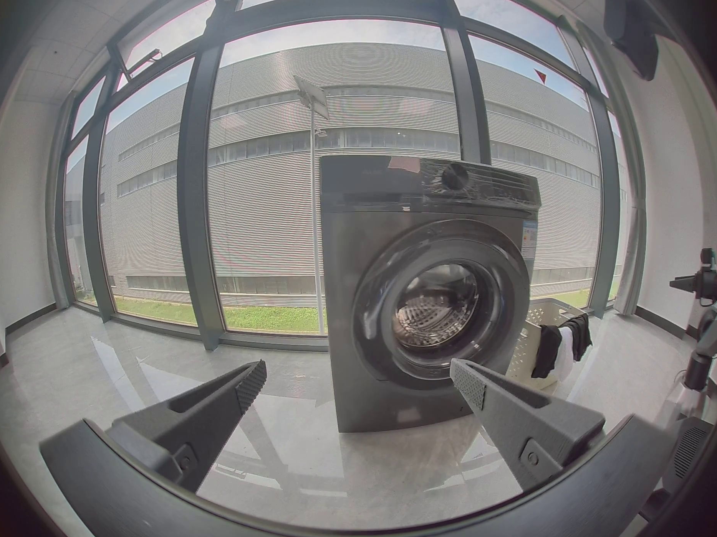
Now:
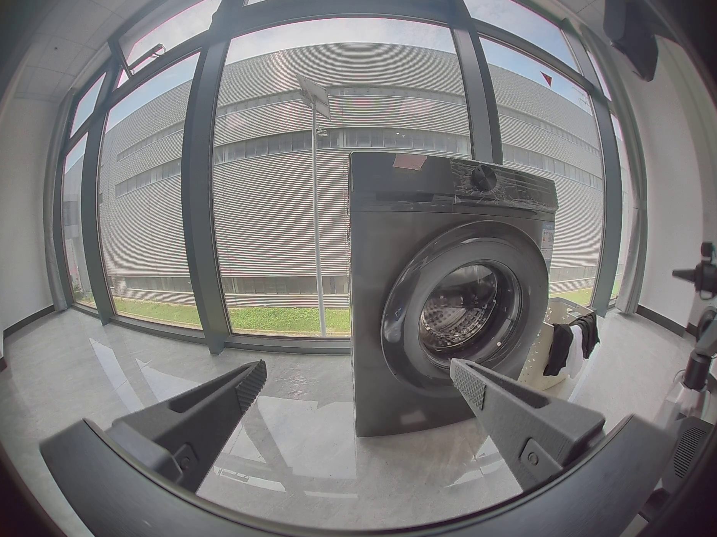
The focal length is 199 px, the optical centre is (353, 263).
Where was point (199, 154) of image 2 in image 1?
[194, 157]
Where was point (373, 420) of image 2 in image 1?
[355, 417]
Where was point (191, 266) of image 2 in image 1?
[186, 265]
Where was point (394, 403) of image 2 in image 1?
[372, 400]
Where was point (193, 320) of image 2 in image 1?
[192, 319]
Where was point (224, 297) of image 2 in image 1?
[219, 296]
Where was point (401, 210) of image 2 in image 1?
[370, 210]
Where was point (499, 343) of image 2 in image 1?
[477, 345]
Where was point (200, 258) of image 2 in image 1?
[195, 258]
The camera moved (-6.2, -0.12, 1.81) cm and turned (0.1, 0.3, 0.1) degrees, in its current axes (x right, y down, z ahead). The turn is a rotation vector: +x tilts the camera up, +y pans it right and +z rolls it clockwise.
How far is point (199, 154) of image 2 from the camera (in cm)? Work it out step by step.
Match in image 1: (194, 157)
Lens distortion: too large to triangulate
Depth by eye ≈ 78.7 cm
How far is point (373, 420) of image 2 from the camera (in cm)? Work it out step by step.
Match in image 1: (355, 417)
Lens distortion: too large to triangulate
Depth by eye ≈ 50.9 cm
